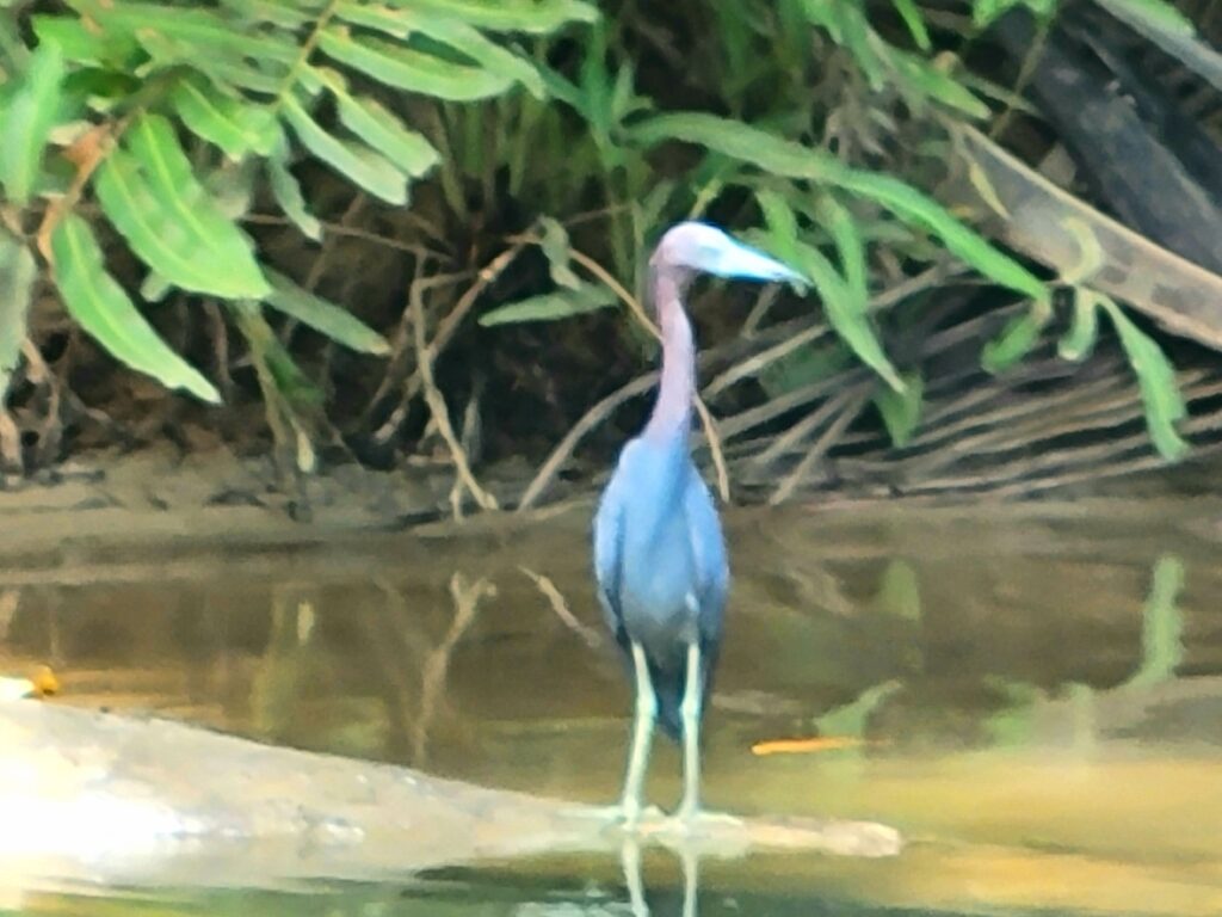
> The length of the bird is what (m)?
0.48 m
